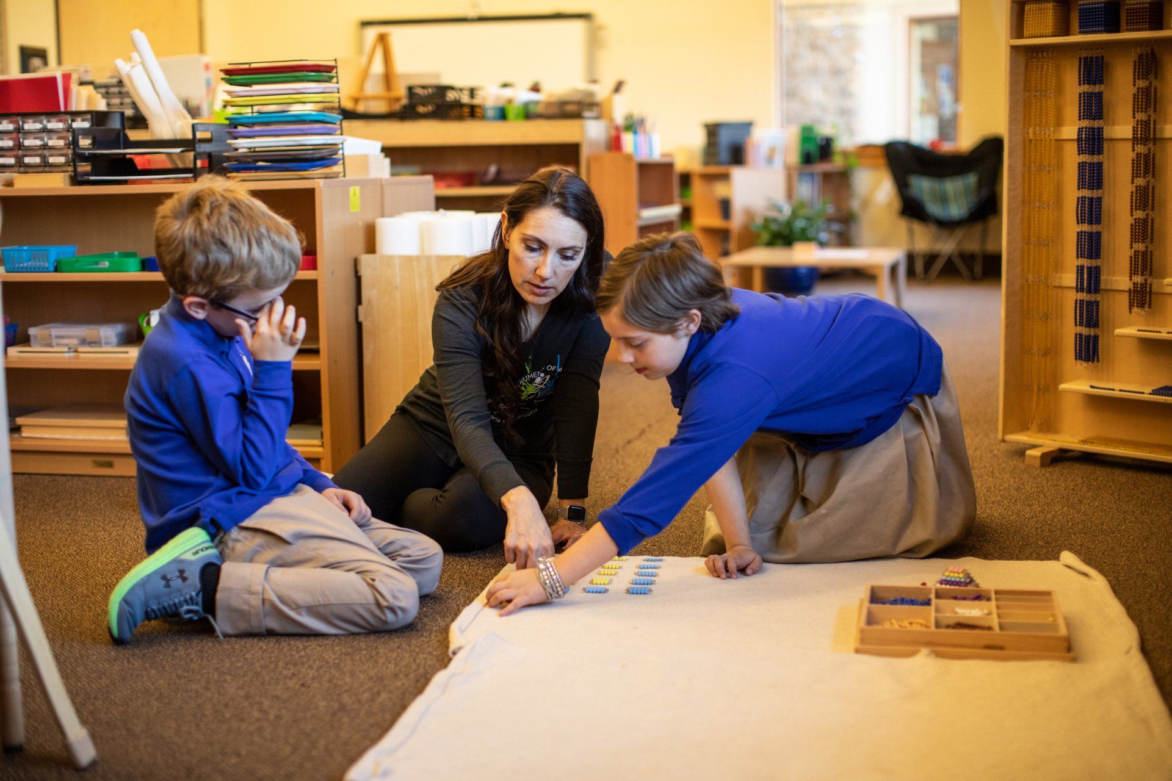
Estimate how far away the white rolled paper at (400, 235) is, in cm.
274.3
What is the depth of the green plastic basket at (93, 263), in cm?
278.1
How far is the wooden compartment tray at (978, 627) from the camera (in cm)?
160.2
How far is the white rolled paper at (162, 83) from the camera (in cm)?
286.9
